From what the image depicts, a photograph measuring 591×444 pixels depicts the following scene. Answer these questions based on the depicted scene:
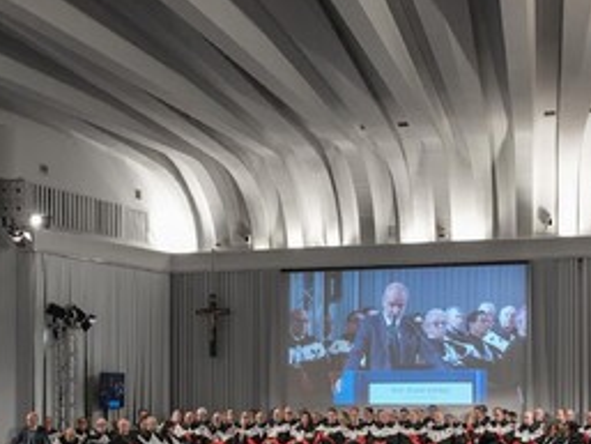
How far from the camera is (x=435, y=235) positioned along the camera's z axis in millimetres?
21474

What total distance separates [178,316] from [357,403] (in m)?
4.03

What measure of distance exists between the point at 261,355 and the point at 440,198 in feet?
14.8

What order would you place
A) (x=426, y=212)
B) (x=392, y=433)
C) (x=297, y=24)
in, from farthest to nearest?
(x=426, y=212)
(x=392, y=433)
(x=297, y=24)

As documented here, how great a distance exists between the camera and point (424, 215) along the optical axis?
21.6 m

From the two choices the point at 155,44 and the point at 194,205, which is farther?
the point at 194,205

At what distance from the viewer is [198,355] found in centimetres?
2220

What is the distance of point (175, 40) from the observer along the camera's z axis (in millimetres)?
14634

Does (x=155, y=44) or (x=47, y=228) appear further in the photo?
(x=47, y=228)

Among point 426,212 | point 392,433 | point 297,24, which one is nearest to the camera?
point 297,24

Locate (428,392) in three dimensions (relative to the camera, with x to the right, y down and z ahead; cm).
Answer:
(243, 311, 2071)

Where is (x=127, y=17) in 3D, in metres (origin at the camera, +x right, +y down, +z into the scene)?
(-2.01, -2.43, 13.66)

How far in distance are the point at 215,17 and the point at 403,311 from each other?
9.79m

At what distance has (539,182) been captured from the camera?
21.0 metres

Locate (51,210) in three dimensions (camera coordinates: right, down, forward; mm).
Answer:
(-4072, -199, 18751)

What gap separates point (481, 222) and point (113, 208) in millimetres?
6776

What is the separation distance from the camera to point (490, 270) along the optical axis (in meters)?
21.0

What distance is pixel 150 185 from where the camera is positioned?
74.0 feet

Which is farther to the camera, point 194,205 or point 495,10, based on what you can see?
point 194,205

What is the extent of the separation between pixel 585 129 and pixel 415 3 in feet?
23.5

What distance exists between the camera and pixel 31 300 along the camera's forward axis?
17.7 m

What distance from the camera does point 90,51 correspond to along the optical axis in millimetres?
13833

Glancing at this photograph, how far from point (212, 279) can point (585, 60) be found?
9.52m
